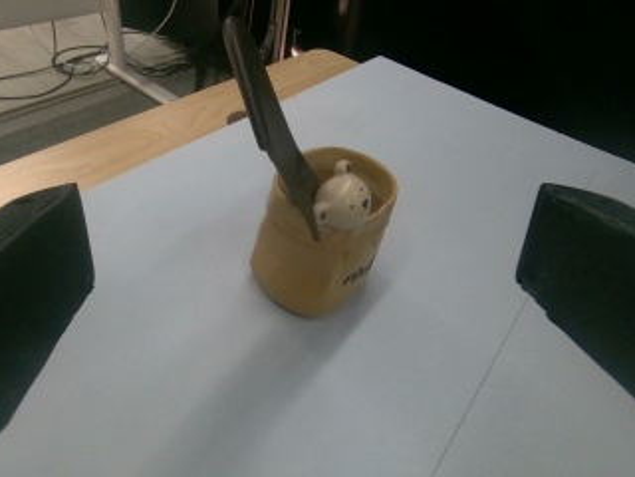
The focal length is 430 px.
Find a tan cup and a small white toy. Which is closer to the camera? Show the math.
Tan cup: at (310, 273), depth ≈ 24.7 cm
Small white toy: at (344, 195), depth ≈ 20.7 cm
Comparison: 20.7 < 24.7
Answer: small white toy
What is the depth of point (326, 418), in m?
0.23
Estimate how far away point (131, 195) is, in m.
0.34
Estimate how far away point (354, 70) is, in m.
0.55
